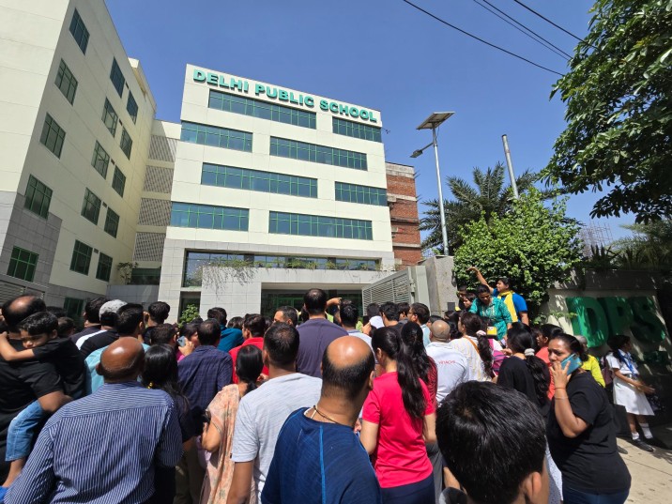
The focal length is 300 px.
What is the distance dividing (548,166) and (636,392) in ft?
15.6

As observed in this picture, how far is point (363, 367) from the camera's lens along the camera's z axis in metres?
1.28

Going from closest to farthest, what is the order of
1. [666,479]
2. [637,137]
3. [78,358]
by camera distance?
[78,358] → [666,479] → [637,137]

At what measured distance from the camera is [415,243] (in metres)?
32.3

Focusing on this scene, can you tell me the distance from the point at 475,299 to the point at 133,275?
87.1 feet

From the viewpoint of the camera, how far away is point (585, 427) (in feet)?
6.69

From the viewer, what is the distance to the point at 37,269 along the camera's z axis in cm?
1473

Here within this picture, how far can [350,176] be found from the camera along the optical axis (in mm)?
25594

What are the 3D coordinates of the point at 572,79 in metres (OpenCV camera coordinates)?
(5.00, -3.66, 6.40)

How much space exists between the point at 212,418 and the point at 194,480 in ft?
2.90

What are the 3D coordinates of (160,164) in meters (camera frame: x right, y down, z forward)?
(-16.32, -8.14, 28.17)

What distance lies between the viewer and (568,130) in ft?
21.1

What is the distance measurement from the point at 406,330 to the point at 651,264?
974 centimetres

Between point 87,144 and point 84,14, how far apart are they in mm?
7062

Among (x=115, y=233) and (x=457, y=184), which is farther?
(x=115, y=233)

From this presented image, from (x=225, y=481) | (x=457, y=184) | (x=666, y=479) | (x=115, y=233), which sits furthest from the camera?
(x=115, y=233)

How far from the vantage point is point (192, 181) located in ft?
67.4

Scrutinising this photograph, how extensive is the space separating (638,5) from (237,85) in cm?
2389

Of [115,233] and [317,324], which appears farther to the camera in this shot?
[115,233]

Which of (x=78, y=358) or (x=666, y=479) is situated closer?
(x=78, y=358)

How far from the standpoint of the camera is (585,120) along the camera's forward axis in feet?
20.2

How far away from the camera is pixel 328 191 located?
24375 mm

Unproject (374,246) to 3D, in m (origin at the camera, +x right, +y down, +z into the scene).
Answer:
(3.19, -0.46, 24.77)
